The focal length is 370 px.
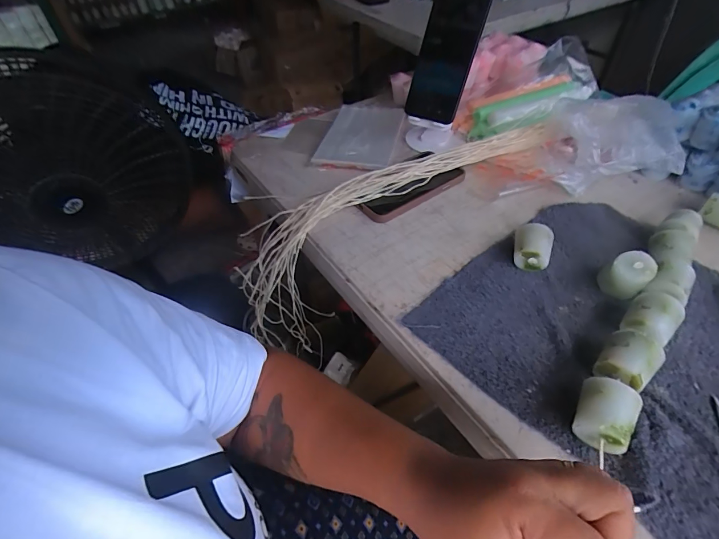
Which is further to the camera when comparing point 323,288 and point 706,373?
point 323,288

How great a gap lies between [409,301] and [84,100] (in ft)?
1.937

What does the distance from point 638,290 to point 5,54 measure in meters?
0.836

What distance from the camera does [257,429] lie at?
0.302 m

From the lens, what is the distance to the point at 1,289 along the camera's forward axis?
0.168m

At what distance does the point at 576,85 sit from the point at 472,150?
0.251m

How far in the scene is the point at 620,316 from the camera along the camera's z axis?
352mm

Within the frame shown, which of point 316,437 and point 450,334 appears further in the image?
point 450,334

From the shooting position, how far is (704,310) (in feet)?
1.205

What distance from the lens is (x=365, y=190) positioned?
0.474m

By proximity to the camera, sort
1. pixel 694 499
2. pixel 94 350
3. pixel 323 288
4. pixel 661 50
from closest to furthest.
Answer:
1. pixel 94 350
2. pixel 694 499
3. pixel 323 288
4. pixel 661 50

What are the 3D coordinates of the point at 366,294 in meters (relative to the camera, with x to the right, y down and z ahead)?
(0.007, 0.026, 0.391)

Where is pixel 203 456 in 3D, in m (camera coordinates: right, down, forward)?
(-0.091, 0.108, 0.214)

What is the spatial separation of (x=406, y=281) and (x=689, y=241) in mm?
301

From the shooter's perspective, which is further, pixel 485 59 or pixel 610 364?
pixel 485 59

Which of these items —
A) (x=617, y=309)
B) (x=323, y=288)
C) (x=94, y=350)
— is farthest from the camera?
(x=323, y=288)

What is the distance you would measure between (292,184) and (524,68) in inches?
16.79

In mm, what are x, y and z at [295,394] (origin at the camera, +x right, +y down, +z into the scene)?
(-53, 104, 306)

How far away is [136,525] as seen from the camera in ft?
0.530

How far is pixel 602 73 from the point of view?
67.09 inches

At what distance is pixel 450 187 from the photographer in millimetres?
508

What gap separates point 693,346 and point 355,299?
1.047ft

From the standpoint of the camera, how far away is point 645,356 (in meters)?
0.292
